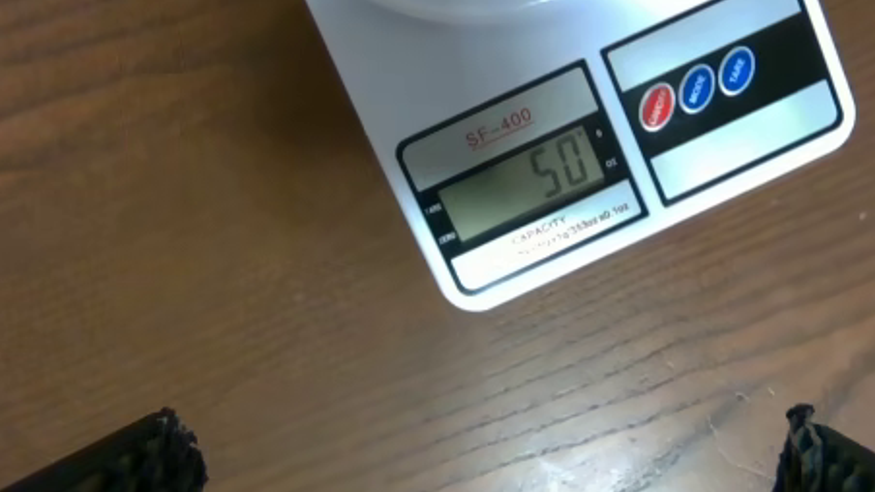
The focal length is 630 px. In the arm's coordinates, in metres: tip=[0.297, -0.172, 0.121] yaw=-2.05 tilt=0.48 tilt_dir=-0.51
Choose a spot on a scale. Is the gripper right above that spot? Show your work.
Scale: pixel (544, 101)
Spot straight below the gripper: (484, 340)
Offset right in the image ≈ 0.018 m
Offset up in the image ≈ 0.079 m
Image right, in the arm's axes = (cos(yaw), sin(yaw)) = (cos(-2.05), sin(-2.05)) = (-0.461, -0.887)
Image up, in the arm's axes = (-sin(yaw), cos(yaw)) = (0.887, -0.461)
Move = offset right * image right + offset up * image up = 0.018 * (-0.461, -0.887) + 0.079 * (0.887, -0.461) = (0.062, -0.052) m
New position = tip + move = (0.297, -0.172) + (0.062, -0.052) = (0.359, -0.224) m
Length of the move = sqrt(0.062^2 + (-0.052)^2) = 0.081 m
Lined up (within 0.02 m)? 0.081 >= 0.02, so no
